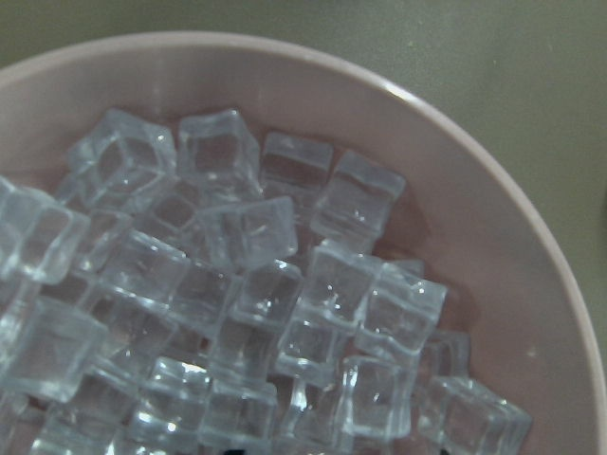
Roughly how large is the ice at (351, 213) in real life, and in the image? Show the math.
Actual span ≈ 2.7 cm
Opposite edges: (338, 241), (376, 165)
Apparent span = √((376 − 338)² + (241 − 165)²) = 85 px
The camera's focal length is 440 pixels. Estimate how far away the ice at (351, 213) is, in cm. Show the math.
Distance = focal length × actual span ÷ apparent span = 440 × 2.7 ÷ 85 = 14.0 cm
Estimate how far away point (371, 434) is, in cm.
14.8
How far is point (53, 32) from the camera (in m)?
0.20
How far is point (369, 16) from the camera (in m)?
0.22
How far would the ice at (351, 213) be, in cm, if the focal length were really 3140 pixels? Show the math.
Distance = focal length × actual span ÷ apparent span = 3140 × 2.7 ÷ 85 = 99.7 cm
